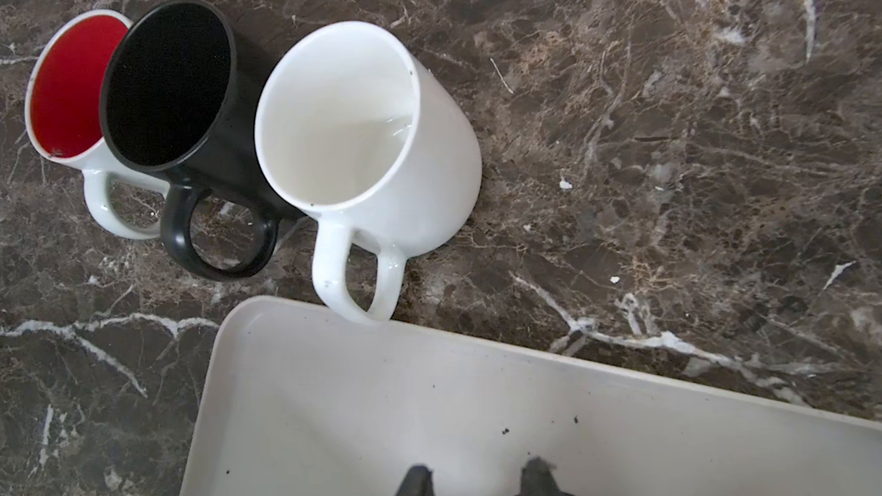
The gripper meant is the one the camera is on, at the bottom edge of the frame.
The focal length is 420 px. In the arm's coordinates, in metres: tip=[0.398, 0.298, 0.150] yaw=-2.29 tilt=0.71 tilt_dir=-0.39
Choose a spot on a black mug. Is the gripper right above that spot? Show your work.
Black mug: pixel (186, 72)
Where the gripper would land: (541, 401)
Offset right in the picture ≈ -0.179 m
Offset up in the picture ≈ 0.166 m
Picture right, in the arm's axes = (cos(yaw), sin(yaw)) = (cos(-2.29), sin(-2.29)) = (-0.659, -0.752)
Picture up, in the arm's axes = (-sin(yaw), cos(yaw)) = (0.752, -0.659)
Move = offset right × picture right + offset up × picture up = -0.179 × (-0.659, -0.752) + 0.166 × (0.752, -0.659) = (0.243, 0.025) m
New position = tip + move = (0.398, 0.298) + (0.243, 0.025) = (0.641, 0.323) m
Length of the move = √(0.243² + 0.025²) = 0.244 m
Lined up (within 0.02 m)? 0.244 ≥ 0.02, so no
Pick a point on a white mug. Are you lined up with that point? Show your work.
White mug: pixel (410, 160)
Where the gripper would land: (541, 401)
Offset right in the picture ≈ -0.040 m
Offset up in the picture ≈ 0.098 m
Picture right, in the arm's axes = (cos(yaw), sin(yaw)) = (cos(-2.29), sin(-2.29)) = (-0.659, -0.752)
Picture up, in the arm's axes = (-sin(yaw), cos(yaw)) = (0.752, -0.659)
Move = offset right × picture right + offset up × picture up = -0.040 × (-0.659, -0.752) + 0.098 × (0.752, -0.659) = (0.100, -0.035) m
New position = tip + move = (0.398, 0.298) + (0.100, -0.035) = (0.498, 0.263) m
Length of the move = √(0.100² + (-0.035)²) = 0.106 m
Lined up (within 0.02 m)? 0.106 ≥ 0.02, so no
